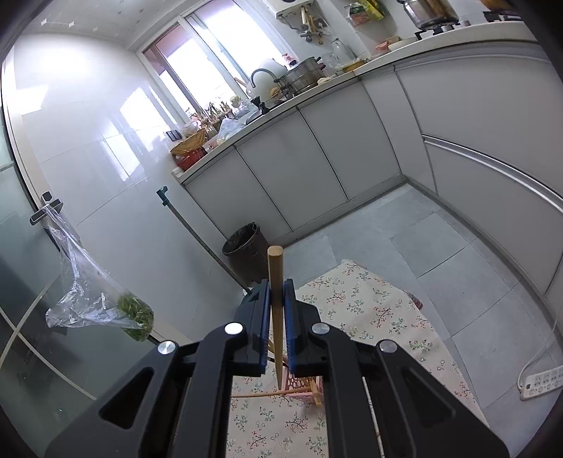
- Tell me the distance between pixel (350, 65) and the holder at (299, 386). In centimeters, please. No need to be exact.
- They're about 168 centimeters apart.
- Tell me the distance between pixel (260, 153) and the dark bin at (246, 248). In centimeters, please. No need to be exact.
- They're about 53 centimeters apart.
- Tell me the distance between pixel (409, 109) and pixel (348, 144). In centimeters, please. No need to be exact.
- They're about 46 centimeters apart.
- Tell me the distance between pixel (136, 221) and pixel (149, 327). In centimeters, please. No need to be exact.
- They're about 57 centimeters apart.
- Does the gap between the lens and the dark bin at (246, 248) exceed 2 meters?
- Nope
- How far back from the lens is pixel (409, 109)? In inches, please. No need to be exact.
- Pixel (409, 109) sits about 27 inches away.
